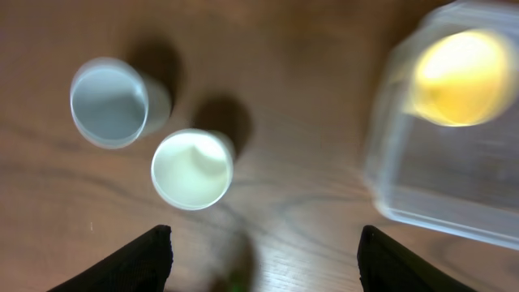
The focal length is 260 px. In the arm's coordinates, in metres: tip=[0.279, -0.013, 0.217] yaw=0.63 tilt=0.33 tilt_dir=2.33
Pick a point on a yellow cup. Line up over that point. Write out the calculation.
Yellow cup: pixel (462, 92)
Spot straight below the gripper: (269, 150)
Error right in the picture ≈ 0.175 m
Error up in the picture ≈ 0.065 m
Picture right, in the arm's axes = (cos(yaw), sin(yaw)) = (cos(0.63), sin(0.63)) = (0.808, 0.589)
Picture up, in the arm's axes = (-sin(yaw), cos(yaw)) = (-0.589, 0.808)
Move = error right × picture right + error up × picture up = 0.175 × (0.808, 0.589) + 0.065 × (-0.589, 0.808) = (0.103, 0.156) m
Target = tip + move = (0.279, -0.013) + (0.103, 0.156) = (0.382, 0.143) m
Distance to move = √(0.103² + 0.156²) = 0.187 m
Lined up before the move (within 0.02 m)? 0.187 ≥ 0.02, so no
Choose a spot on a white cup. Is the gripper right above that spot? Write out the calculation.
White cup: pixel (193, 157)
Spot straight below the gripper: (269, 150)
Error right in the picture ≈ -0.088 m
Error up in the picture ≈ -0.008 m
Picture right, in the arm's axes = (cos(yaw), sin(yaw)) = (cos(0.63), sin(0.63)) = (0.808, 0.589)
Picture up, in the arm's axes = (-sin(yaw), cos(yaw)) = (-0.589, 0.808)
Move = error right × picture right + error up × picture up = -0.088 × (0.808, 0.589) + (-0.008) × (-0.589, 0.808) = (-0.066, -0.058) m
Target = tip + move = (0.279, -0.013) + (-0.066, -0.058) = (0.213, -0.071) m
Distance to move = √((-0.066)² + (-0.058)²) = 0.088 m
Lined up (within 0.02 m)? 0.088 ≥ 0.02, so no
